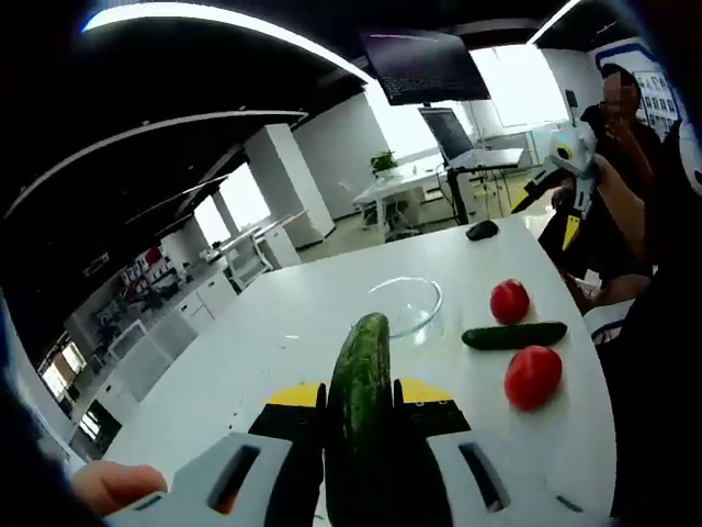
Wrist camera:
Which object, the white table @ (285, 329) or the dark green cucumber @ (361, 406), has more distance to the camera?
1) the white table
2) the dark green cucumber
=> 1
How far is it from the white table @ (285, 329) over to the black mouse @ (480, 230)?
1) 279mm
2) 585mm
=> 2
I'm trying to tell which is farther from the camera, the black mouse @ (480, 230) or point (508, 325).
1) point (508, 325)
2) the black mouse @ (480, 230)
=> 2
